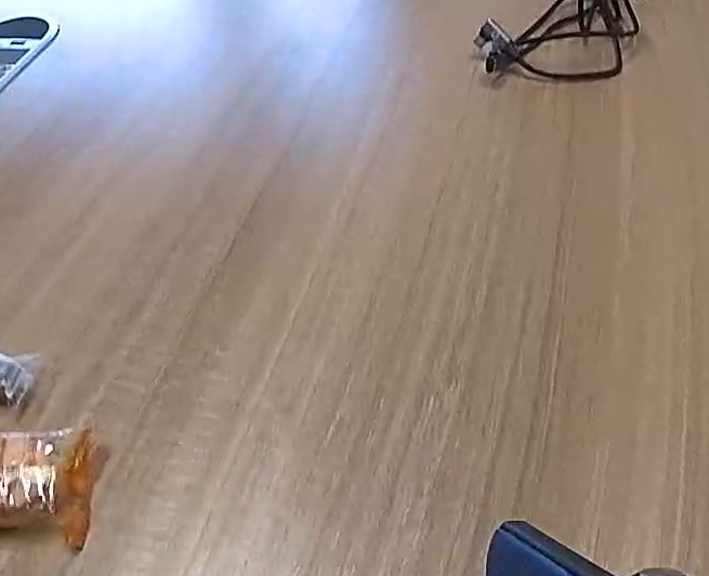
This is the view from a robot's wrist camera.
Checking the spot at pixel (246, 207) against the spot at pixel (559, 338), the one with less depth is the spot at pixel (559, 338).
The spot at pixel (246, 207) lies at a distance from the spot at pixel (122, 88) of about 16.7 cm.
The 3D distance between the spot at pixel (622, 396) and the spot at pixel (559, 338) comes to 4.2 cm.
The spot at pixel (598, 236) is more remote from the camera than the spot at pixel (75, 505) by 12.3 cm.
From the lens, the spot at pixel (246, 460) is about 32.2 cm away.
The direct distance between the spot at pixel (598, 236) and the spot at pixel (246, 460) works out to 22.2 cm.
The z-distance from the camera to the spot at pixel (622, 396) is 34.5 cm.
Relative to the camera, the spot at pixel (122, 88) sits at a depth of 53.0 cm.
